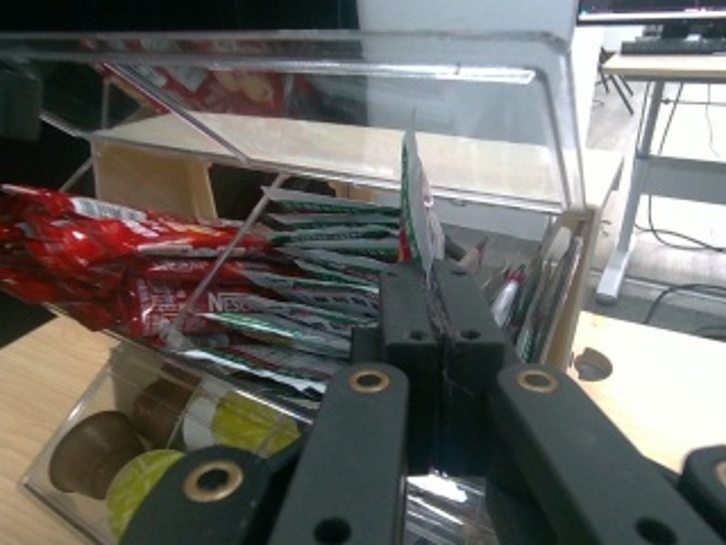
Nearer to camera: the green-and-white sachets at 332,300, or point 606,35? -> The green-and-white sachets at 332,300
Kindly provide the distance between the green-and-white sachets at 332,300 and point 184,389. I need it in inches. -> 6.7 inches
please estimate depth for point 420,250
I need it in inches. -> 5.2 inches
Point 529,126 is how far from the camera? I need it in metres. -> 0.110 metres
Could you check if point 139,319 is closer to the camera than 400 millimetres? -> Yes
